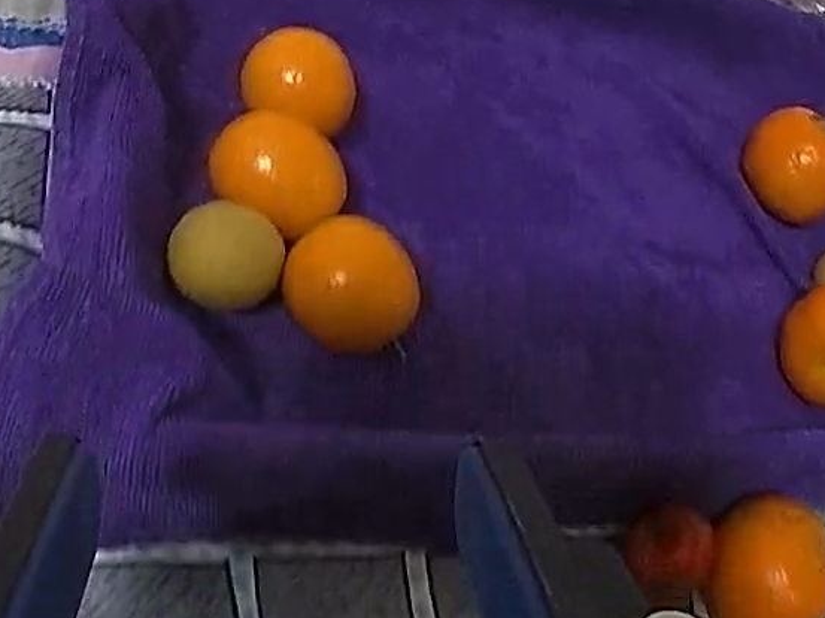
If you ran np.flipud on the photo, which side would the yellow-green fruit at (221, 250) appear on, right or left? left
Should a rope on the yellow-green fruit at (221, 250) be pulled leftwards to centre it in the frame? no
